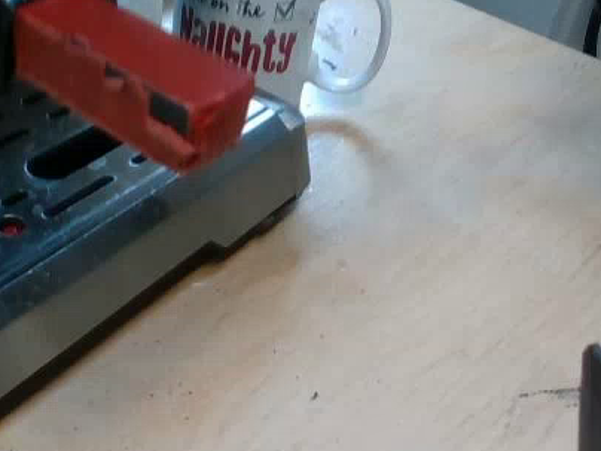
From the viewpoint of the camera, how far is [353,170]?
49.8 cm

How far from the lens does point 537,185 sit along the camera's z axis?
0.52 m

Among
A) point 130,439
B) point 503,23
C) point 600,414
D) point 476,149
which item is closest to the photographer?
point 600,414

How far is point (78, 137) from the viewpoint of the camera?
1.259 feet

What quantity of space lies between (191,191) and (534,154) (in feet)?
0.82

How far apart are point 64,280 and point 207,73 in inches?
6.92

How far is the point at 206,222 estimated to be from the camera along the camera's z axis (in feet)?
1.27

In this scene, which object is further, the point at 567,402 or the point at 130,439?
the point at 567,402

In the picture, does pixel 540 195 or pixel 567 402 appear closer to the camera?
pixel 567 402

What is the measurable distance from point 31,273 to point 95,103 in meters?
0.16

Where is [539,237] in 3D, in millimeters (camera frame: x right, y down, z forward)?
(124, 6, 478)

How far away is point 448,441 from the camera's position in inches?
14.17

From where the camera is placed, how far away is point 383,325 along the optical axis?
15.97 inches

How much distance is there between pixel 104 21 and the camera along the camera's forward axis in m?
0.18

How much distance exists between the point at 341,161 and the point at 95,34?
0.34 metres

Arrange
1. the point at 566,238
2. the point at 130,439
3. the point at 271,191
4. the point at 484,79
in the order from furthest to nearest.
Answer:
the point at 484,79 > the point at 566,238 > the point at 271,191 > the point at 130,439

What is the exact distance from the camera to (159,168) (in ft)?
1.22

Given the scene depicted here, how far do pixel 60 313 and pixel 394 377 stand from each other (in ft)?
0.47

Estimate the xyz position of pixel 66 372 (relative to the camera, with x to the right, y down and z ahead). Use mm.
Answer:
(-92, 58, 353)

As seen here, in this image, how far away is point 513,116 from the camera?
0.57m

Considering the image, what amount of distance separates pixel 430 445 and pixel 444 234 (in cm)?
13.8

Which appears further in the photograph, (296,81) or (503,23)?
(503,23)

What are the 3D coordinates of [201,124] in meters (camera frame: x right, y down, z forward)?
(-0.018, -0.018, 0.163)
